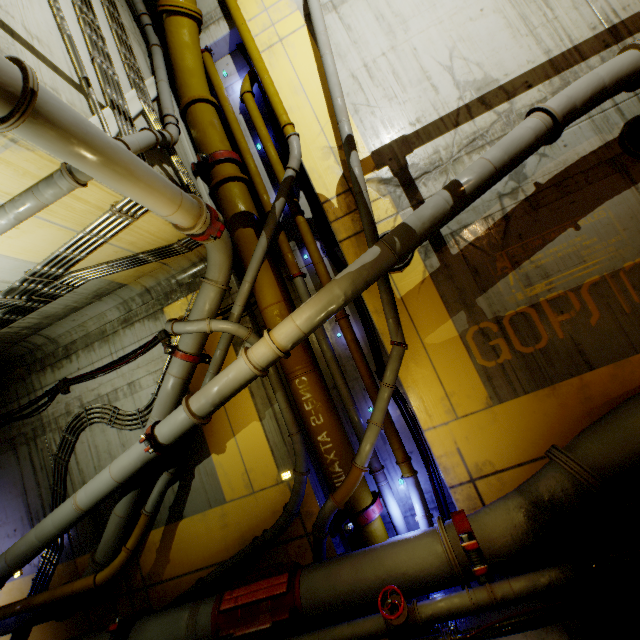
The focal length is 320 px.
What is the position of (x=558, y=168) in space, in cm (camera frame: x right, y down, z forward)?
(434, -276, 582)

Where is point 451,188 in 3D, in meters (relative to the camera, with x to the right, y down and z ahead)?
(2.07, -2.07, 5.04)

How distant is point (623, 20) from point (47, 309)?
41.1ft

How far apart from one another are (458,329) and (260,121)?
6.31m

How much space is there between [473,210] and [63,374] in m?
10.0

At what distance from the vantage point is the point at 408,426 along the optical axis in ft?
20.8

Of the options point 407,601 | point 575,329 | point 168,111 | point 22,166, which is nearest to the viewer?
point 22,166

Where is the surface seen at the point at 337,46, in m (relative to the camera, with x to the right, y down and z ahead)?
(0.38, -5.99, 7.01)

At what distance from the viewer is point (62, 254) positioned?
5.25 m

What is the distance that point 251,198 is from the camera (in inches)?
287

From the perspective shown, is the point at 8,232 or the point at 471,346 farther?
the point at 471,346

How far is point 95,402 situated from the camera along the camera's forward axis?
762cm

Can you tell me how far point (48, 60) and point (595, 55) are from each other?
28.9 ft

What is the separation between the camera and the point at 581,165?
5742 mm

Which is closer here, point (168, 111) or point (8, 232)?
point (8, 232)

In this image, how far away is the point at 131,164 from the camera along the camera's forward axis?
377 cm

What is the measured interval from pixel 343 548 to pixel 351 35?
10.8 m

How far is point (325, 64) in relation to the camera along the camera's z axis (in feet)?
21.2

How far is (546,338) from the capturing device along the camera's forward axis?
18.5 ft

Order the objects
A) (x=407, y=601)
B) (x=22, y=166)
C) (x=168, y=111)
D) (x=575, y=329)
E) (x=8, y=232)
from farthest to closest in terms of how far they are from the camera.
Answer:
(x=168, y=111)
(x=575, y=329)
(x=407, y=601)
(x=8, y=232)
(x=22, y=166)

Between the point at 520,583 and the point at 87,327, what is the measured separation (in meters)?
9.56

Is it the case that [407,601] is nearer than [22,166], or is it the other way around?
[22,166]

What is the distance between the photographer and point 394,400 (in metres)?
6.46
